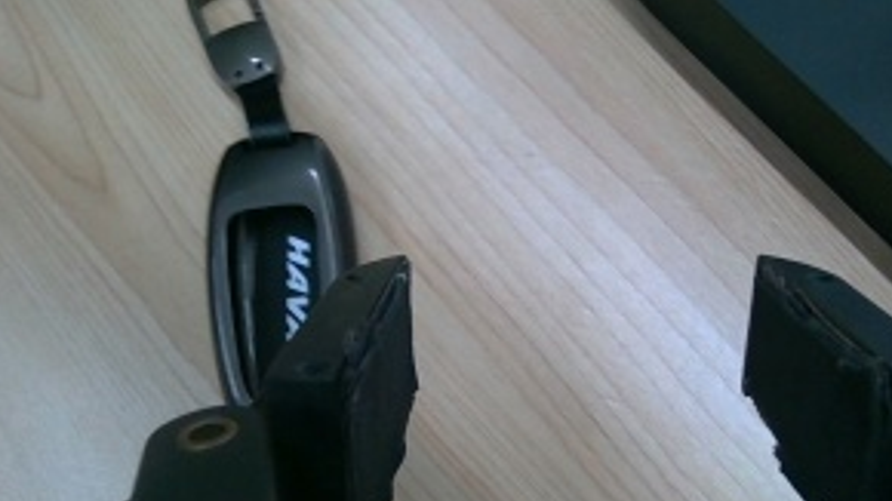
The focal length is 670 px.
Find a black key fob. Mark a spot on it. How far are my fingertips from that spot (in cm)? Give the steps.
Where the fingertips would meet: pixel (577, 305), depth: about 11.2 cm
Black key fob: pixel (278, 210), depth: about 18.3 cm
Forward = object depth - fingertip depth = 18.3 - 11.2 = 7.1 cm
Right of the fingertips: about -7.6 cm
Down from the fingertips: about -2.2 cm
Distance = sqrt(forward^2 + right^2 + down^2) = sqrt(7.1^2 + (-7.6)^2 + (-2.2)^2) = 10.6 cm
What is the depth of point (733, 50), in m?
0.194
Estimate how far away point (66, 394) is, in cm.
19.0
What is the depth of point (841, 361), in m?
0.075
